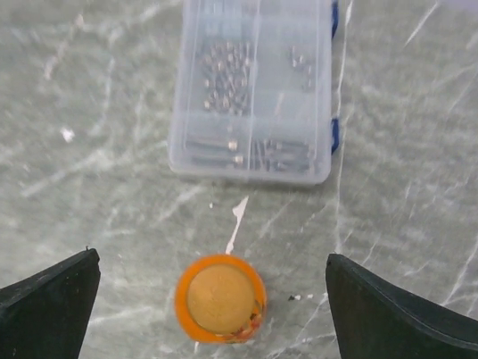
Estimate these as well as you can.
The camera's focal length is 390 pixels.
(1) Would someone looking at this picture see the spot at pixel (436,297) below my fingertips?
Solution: yes
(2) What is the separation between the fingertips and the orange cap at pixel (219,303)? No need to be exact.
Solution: 75 mm
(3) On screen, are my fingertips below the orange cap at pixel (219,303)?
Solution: no
